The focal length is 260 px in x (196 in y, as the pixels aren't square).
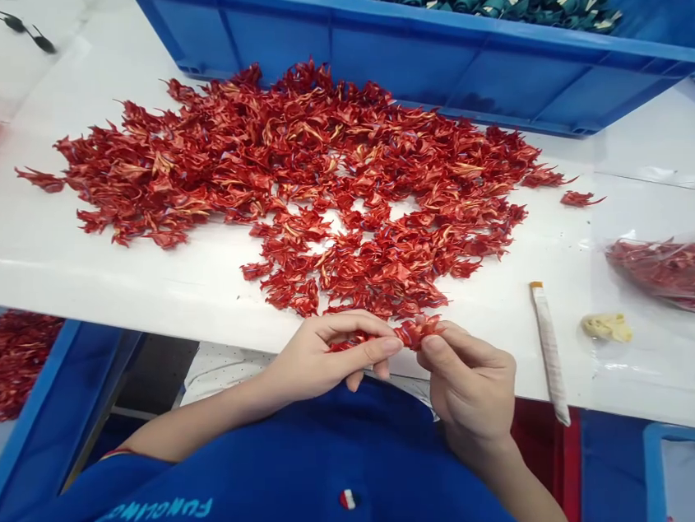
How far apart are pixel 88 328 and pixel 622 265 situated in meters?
0.738

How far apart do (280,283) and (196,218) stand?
0.143 m

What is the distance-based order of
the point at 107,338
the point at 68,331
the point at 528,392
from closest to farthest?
the point at 528,392 → the point at 68,331 → the point at 107,338

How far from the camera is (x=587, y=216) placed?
0.358 metres

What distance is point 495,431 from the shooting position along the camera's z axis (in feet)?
0.574

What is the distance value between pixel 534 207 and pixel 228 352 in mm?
472

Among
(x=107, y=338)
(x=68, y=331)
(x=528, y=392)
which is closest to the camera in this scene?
(x=528, y=392)

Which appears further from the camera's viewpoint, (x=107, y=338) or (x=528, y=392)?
(x=107, y=338)

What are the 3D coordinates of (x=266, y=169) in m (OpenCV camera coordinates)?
(-0.098, -0.144, 0.313)

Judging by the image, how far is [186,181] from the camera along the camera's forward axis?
28.2cm

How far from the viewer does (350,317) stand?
19.7 centimetres

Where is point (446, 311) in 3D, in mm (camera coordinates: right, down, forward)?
(109, 76, 290)

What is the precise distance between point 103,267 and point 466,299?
1.356 feet

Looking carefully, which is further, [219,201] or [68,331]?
[68,331]

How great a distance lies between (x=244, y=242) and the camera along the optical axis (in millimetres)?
298

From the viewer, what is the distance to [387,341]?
0.593 ft

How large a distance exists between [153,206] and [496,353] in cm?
38.4

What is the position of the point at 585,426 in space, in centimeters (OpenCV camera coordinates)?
(32.9, 30.4, 35.8)

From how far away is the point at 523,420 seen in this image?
1.430 feet

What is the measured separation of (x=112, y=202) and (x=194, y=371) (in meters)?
0.301

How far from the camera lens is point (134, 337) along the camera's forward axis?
438 mm

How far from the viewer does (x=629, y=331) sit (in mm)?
279
